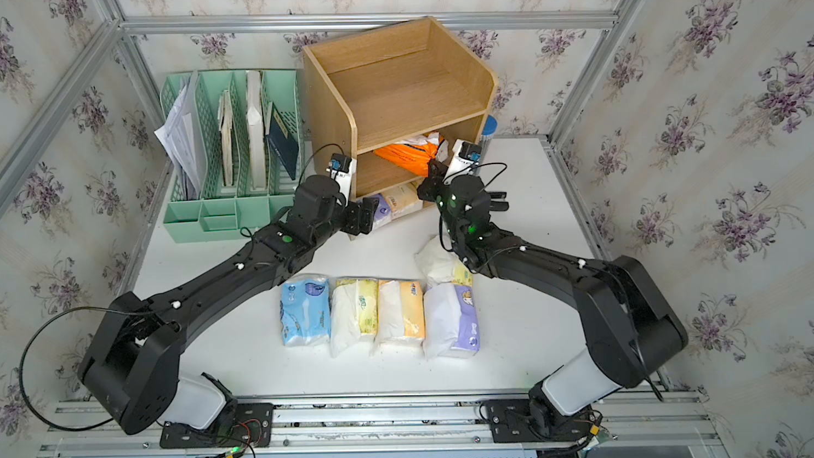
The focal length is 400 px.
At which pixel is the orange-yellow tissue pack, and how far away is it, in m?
(399, 304), 0.841 m
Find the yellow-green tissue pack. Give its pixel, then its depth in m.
(352, 300), 0.847 m
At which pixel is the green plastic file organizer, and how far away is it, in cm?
(226, 136), 97.2 cm
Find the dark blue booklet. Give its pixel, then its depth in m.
(282, 146), 1.041 m
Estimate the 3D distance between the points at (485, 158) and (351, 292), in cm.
51.8
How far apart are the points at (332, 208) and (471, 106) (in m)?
0.397
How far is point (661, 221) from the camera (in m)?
0.875
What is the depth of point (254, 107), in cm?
91.5
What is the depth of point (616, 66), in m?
1.006
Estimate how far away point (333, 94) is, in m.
0.748
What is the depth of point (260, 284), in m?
0.554
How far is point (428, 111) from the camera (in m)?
0.839
